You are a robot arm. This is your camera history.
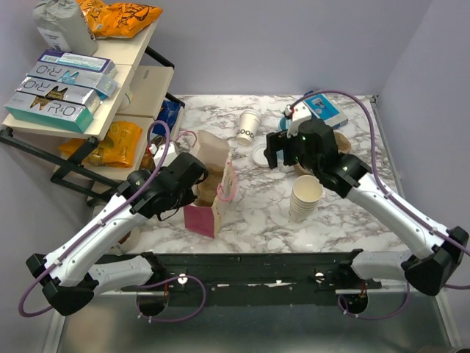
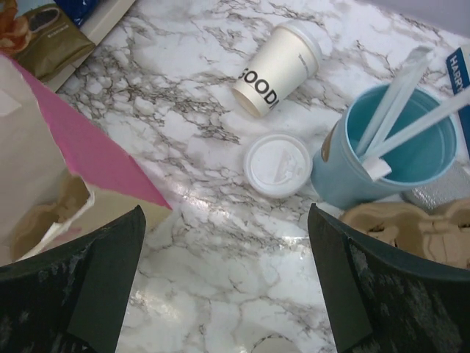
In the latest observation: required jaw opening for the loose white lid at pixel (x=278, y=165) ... 9.3 cm
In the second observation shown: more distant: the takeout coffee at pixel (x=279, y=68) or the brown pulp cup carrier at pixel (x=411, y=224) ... the takeout coffee
